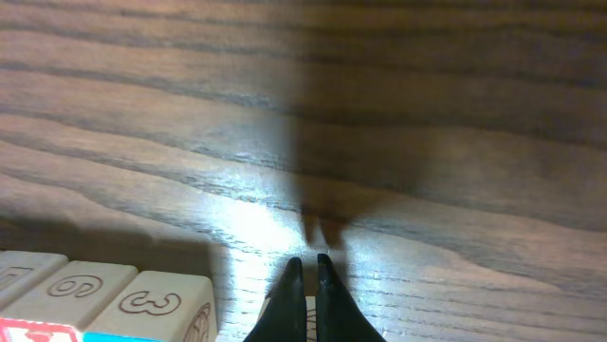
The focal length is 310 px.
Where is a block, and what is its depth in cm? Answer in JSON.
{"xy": [161, 310], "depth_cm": 10.0}
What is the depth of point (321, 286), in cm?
7.5
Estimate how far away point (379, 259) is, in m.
0.105
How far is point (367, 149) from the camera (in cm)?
9.5
